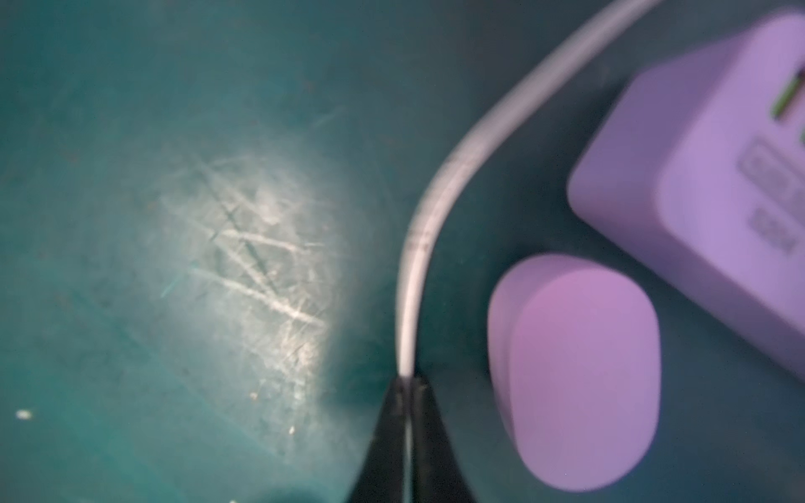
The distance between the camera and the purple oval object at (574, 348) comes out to 7.1 centimeters.
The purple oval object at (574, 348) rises 2.7 centimeters from the table.
